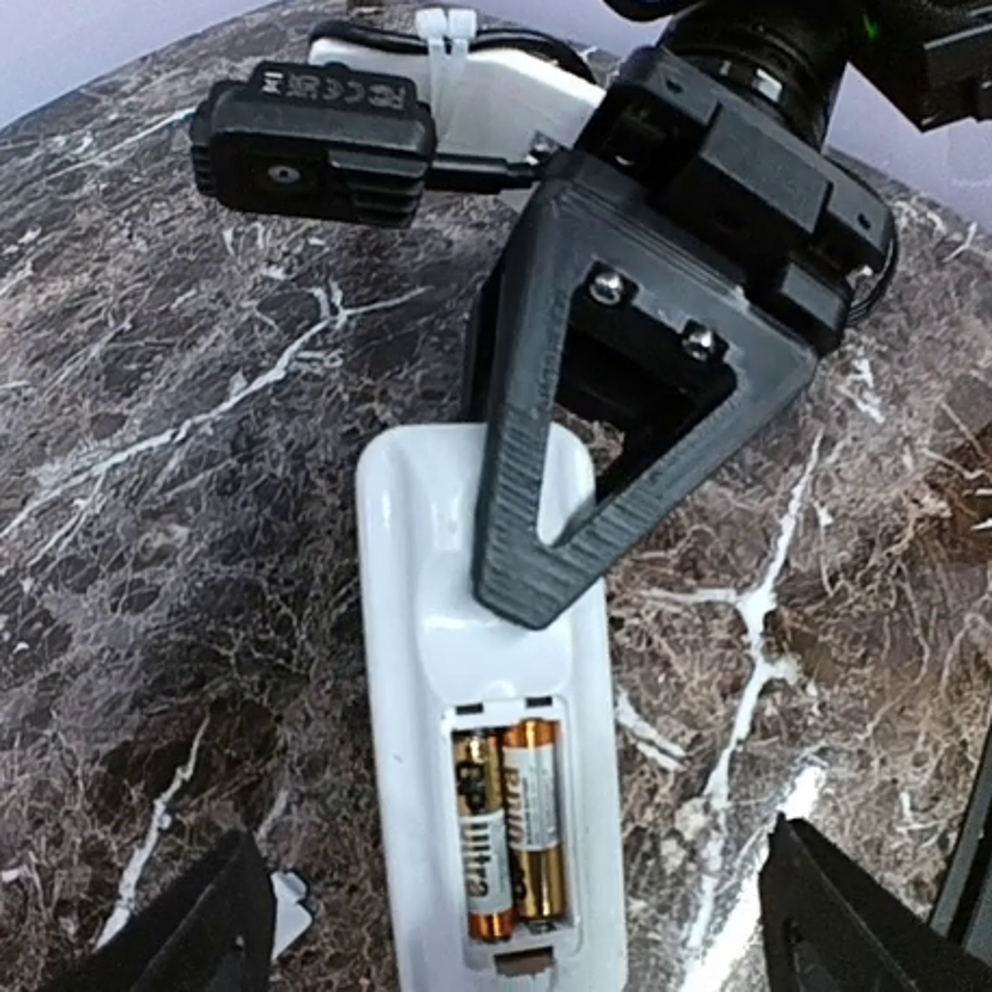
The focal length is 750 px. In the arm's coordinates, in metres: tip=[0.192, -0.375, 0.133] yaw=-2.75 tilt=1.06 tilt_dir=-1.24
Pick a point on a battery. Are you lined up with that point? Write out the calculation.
Battery: at (531, 744)
Spot straight below the gripper: (494, 893)
Offset right in the picture ≈ 0.006 m
Offset up in the picture ≈ 0.028 m
Picture right, in the arm's axes = (cos(yaw), sin(yaw)) = (cos(-2.75), sin(-2.75)) = (-0.924, -0.382)
Picture up, in the arm's axes = (-sin(yaw), cos(yaw)) = (0.382, -0.924)
Move = offset right * picture right + offset up * picture up = 0.006 * (-0.924, -0.382) + 0.028 * (0.382, -0.924) = (0.005, -0.028) m
Target = tip + move = (0.192, -0.375) + (0.005, -0.028) = (0.197, -0.403) m
Length of the move = sqrt(0.005^2 + (-0.028)^2) = 0.028 m
Lined up (within 0.02 m)? 0.028 >= 0.02, so no
